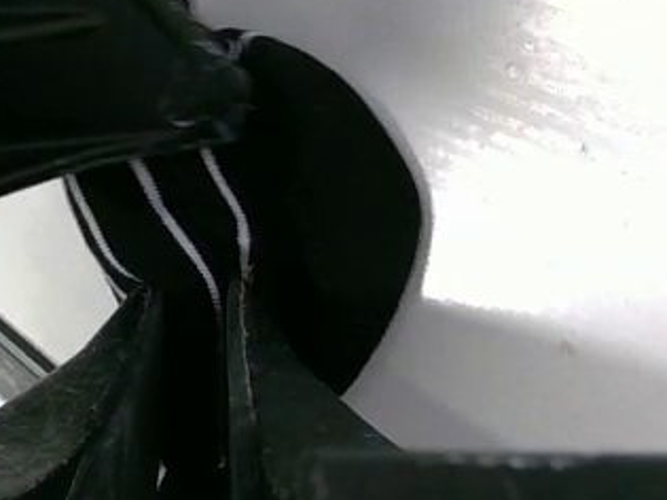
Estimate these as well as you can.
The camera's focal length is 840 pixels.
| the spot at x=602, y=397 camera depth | 13.2 cm |
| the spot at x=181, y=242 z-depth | 15.2 cm |
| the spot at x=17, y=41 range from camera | 11.0 cm |
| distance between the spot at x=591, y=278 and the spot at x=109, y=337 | 7.3 cm |
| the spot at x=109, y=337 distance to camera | 11.4 cm |
